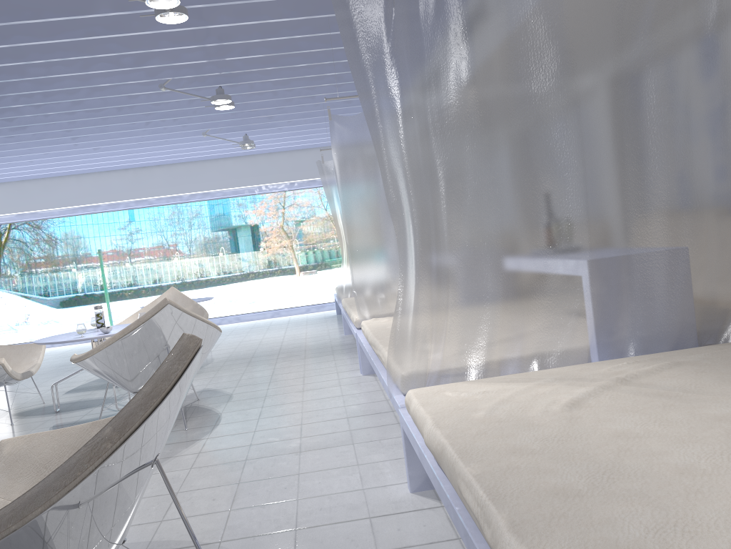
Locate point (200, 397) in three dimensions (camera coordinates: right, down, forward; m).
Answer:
(-1.16, 0.86, 4.43)

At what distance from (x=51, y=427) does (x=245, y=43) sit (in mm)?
3055

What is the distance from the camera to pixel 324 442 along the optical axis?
3.03 meters

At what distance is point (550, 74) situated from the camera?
2.33 m

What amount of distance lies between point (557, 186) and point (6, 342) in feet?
36.2

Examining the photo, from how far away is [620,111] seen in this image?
2423 millimetres

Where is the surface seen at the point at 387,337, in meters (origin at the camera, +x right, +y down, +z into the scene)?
(0.12, 0.34, 3.45)

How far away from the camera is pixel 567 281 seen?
2.38 m

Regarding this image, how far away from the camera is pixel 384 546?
1920 millimetres

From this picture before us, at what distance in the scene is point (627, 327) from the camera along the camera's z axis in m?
2.44

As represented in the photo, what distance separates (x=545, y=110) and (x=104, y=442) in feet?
6.13

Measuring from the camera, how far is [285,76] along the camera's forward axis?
555 cm

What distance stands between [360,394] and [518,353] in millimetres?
1700

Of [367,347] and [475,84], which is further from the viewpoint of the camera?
[367,347]

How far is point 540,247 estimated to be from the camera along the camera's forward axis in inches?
94.2

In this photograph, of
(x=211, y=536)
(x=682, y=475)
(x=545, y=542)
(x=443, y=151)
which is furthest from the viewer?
(x=443, y=151)

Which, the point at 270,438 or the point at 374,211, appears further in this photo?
the point at 374,211

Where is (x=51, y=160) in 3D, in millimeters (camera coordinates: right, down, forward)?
(-4007, -1454, 8086)

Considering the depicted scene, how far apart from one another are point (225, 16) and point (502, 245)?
2.78 metres

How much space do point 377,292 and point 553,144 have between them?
7.74ft

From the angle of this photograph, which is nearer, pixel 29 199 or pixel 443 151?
pixel 443 151

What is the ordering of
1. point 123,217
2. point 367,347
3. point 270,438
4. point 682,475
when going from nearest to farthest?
point 682,475
point 270,438
point 367,347
point 123,217

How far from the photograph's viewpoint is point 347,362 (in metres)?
5.08
